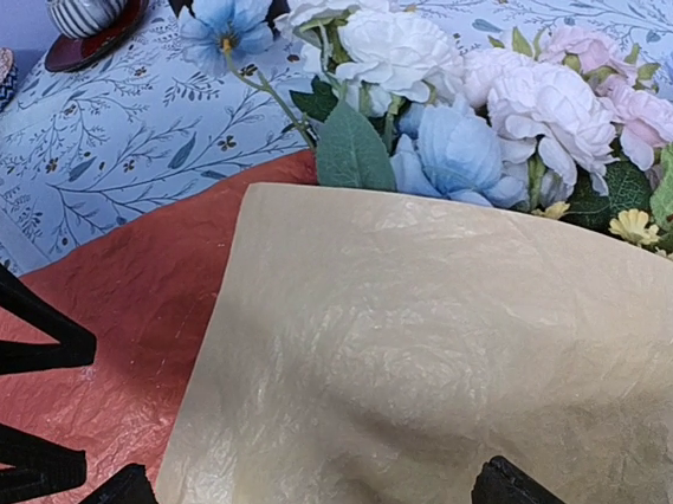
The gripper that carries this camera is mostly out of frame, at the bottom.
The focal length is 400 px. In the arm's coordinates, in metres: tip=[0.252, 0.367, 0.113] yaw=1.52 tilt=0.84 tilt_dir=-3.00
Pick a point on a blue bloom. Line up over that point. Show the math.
Blue bloom: pixel (221, 24)
Going straight down, the gripper lands at: (343, 469)
Gap right in the image ≈ -0.053 m
Gap up in the image ≈ 0.235 m
Image right, in the arm's axes = (cos(yaw), sin(yaw)) = (cos(1.52), sin(1.52)) = (0.051, 0.999)
Image up, in the arm's axes = (-sin(yaw), cos(yaw)) = (-0.999, 0.051)
Move = gap right · image right + gap up · image up = -0.053 · (0.051, 0.999) + 0.235 · (-0.999, 0.051) = (-0.237, -0.041) m
Goal = tip + move = (0.252, 0.367) + (-0.237, -0.041) = (0.015, 0.326) m
Length of the move = √((-0.237)² + (-0.041)²) = 0.241 m
Lined up already (within 0.02 m)? 0.241 ≥ 0.02, so no
